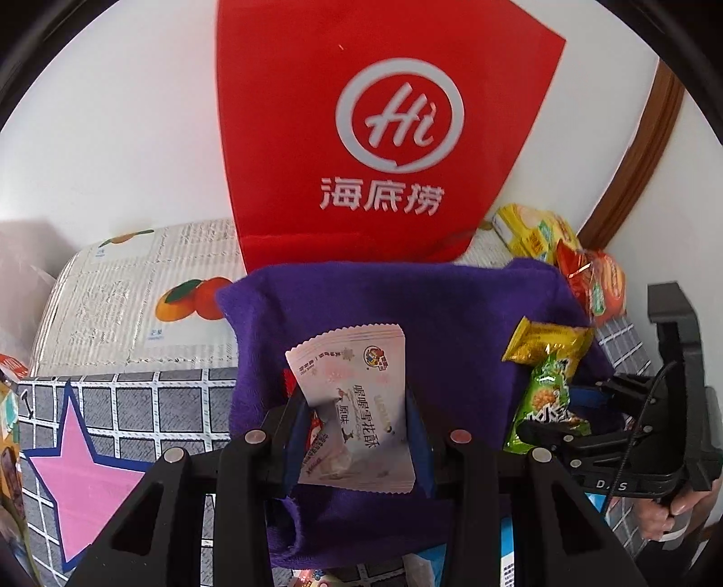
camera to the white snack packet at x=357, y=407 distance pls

0.105 metres, roughly.

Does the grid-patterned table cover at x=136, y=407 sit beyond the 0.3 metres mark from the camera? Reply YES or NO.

NO

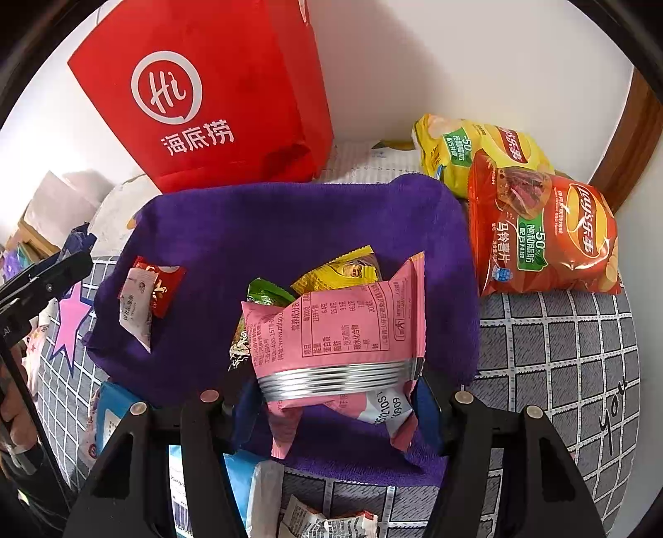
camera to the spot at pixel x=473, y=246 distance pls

0.170 metres, roughly.

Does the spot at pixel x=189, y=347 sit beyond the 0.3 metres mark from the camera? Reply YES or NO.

NO

